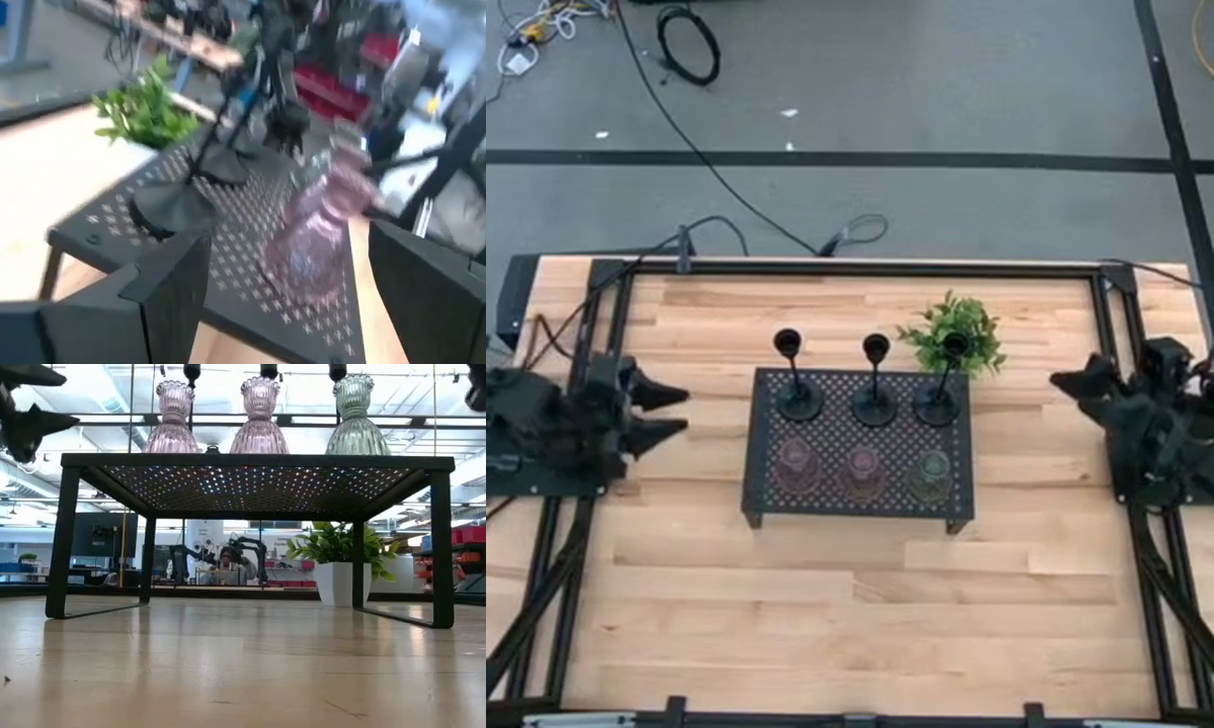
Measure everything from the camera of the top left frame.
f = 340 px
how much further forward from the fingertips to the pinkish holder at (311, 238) 12.8 cm
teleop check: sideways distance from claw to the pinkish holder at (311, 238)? Right 2.7 cm
